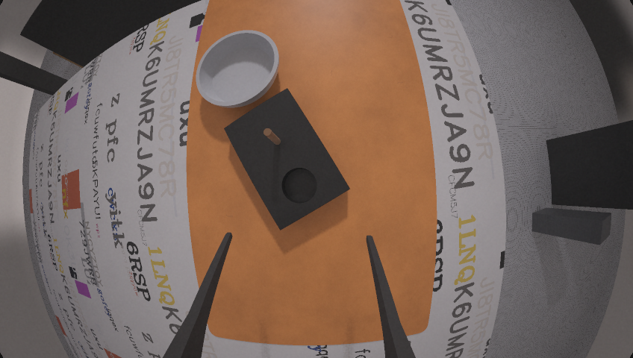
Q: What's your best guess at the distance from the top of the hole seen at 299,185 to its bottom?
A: 1.7 centimetres
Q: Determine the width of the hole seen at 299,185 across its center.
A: 3.1 centimetres
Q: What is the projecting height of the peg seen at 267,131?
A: 3.7 centimetres
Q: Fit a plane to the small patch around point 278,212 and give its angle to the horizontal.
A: 0°
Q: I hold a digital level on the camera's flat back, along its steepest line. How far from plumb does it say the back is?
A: 87°
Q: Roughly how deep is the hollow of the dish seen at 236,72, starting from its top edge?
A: 2.1 centimetres
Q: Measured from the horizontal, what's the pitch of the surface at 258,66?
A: 0°
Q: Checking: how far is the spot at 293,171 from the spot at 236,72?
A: 13.1 centimetres
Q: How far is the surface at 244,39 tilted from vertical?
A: 16°
